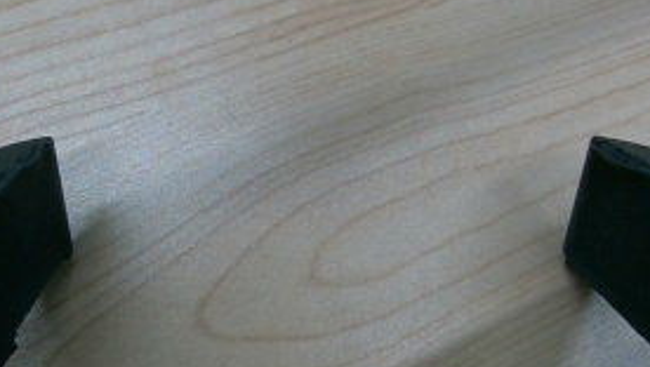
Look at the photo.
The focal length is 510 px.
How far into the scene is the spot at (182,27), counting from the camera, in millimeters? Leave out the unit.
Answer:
114
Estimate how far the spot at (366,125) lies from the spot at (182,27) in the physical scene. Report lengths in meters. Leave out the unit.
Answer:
0.048
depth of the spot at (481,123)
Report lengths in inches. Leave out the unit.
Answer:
4.4
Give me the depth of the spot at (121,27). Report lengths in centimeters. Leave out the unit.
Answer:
11.3
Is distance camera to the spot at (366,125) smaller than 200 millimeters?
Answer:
yes
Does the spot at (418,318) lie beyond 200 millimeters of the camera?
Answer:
no
